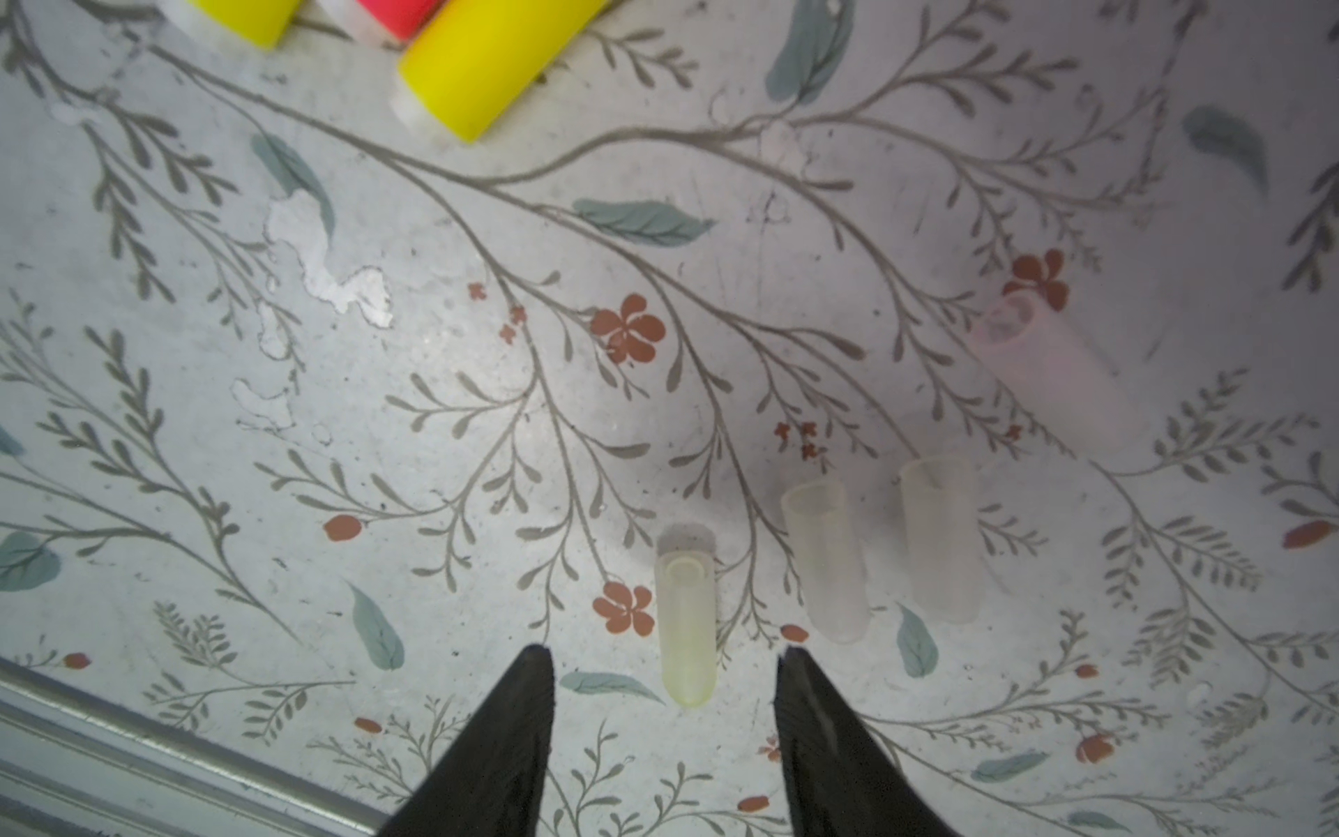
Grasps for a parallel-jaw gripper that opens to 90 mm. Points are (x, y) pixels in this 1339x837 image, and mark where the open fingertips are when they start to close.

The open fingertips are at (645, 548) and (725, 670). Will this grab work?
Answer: No

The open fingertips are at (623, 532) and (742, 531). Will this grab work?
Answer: No

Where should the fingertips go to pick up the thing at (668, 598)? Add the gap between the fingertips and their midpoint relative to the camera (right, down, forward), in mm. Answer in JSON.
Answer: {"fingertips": [[606, 622], [770, 603]], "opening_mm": 46, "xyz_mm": [6, 53, 129]}

